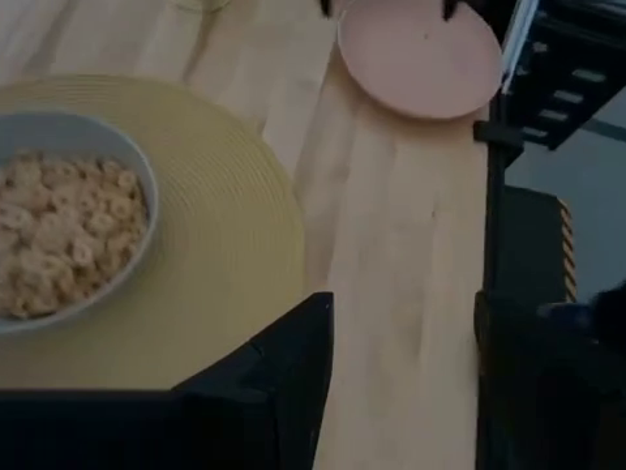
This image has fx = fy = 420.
Operator: Sideways bump of the cereal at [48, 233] with the gripper: leading edge is right or left, camera view?
Robot: left
Operator: To bring the cereal to the middle of the view, should the image content be dragged right or left?
Robot: right
